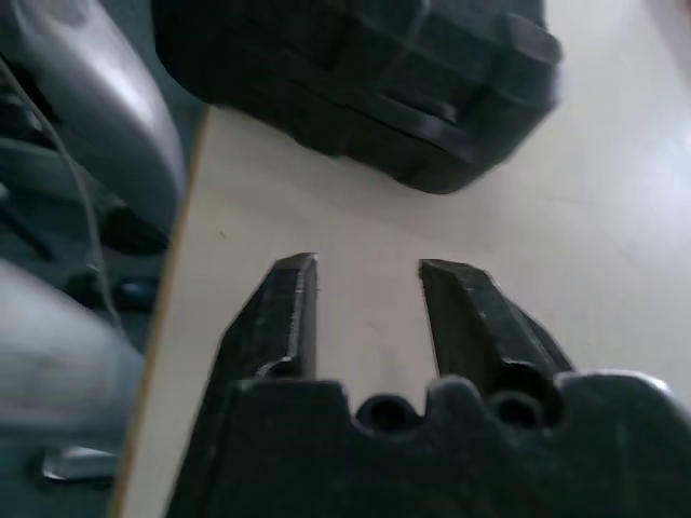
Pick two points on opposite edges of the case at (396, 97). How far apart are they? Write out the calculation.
Physical size: about 12.7 cm
Edges: (199, 97), (556, 97)
Apparent size = 556 - 199 = 357 px
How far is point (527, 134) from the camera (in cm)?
15.4
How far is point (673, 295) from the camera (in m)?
0.206
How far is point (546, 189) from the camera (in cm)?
20.9
